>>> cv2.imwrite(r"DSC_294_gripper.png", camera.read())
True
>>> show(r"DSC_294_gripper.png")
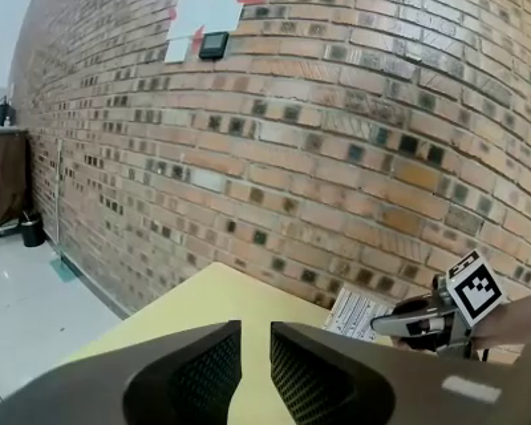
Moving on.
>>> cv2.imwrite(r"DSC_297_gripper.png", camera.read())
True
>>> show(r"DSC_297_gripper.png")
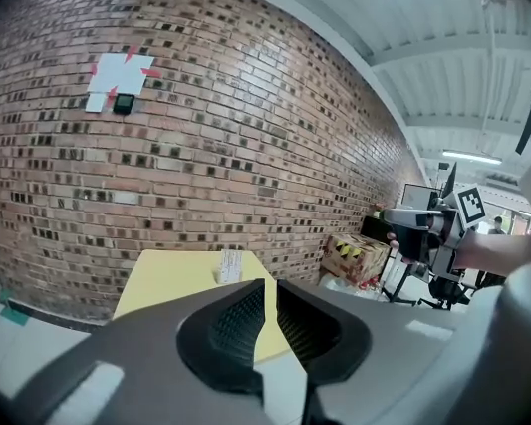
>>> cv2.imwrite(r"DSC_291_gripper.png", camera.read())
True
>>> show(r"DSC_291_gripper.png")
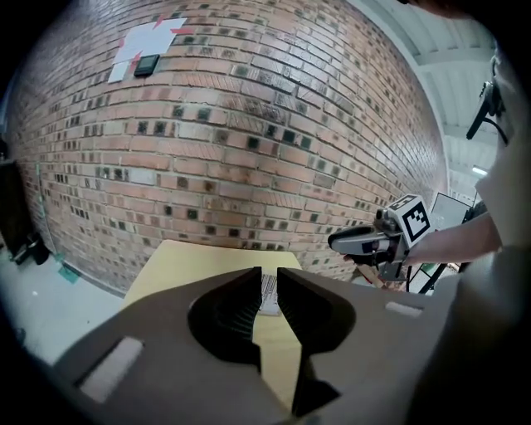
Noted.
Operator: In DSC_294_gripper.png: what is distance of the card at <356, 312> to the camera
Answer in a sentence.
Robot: The distance between the lens and the card at <356, 312> is 288 mm.
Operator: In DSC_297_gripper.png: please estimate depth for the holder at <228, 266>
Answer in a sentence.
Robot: The estimated depth of the holder at <228, 266> from the camera is 595 mm.
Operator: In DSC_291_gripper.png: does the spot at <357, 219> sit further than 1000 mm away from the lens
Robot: no
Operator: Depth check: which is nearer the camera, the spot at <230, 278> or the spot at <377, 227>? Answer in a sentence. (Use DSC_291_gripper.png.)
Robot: The nearer to the camera, of the spot at <230, 278> and the spot at <377, 227>, is the spot at <230, 278>.
